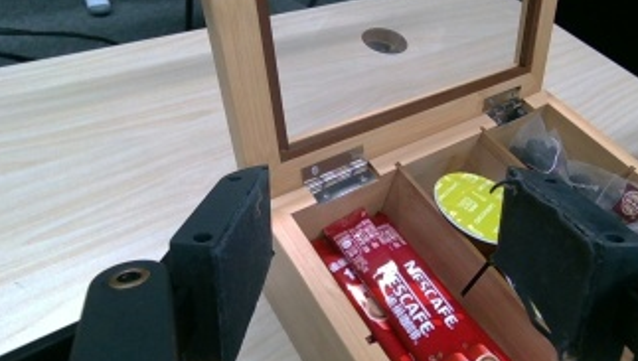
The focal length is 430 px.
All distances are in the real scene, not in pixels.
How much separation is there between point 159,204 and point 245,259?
222 millimetres

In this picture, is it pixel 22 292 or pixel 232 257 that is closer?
pixel 232 257

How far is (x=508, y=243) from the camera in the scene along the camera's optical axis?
9.7cm

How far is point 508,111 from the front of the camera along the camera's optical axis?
27.8 centimetres

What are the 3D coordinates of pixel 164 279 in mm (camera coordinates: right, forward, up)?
(-24, 69, -15)

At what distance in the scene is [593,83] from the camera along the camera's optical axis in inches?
17.53

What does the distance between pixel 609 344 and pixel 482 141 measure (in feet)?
0.666

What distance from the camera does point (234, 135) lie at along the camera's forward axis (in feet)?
0.640

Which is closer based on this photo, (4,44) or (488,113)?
(488,113)

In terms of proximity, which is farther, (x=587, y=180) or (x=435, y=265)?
(x=587, y=180)

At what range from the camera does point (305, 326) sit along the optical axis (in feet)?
0.670

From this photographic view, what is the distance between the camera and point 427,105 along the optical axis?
24.7cm

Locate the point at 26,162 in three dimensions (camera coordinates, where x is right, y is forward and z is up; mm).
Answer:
(-194, 299, 12)

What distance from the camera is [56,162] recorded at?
302 millimetres

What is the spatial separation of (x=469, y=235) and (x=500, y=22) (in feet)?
0.491

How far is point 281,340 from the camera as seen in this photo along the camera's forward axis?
23.9 centimetres

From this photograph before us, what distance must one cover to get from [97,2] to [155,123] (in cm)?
141.9

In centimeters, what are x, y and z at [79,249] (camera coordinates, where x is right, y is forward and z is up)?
(-14.0, 26.2, -4.1)

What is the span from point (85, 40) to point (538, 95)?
1470 mm

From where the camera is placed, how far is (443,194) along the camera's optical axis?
0.727 ft

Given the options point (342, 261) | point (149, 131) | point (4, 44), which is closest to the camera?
point (342, 261)

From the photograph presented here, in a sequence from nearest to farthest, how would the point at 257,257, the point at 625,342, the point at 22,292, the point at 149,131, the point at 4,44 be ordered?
1. the point at 625,342
2. the point at 257,257
3. the point at 22,292
4. the point at 149,131
5. the point at 4,44

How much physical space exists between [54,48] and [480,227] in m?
1.514
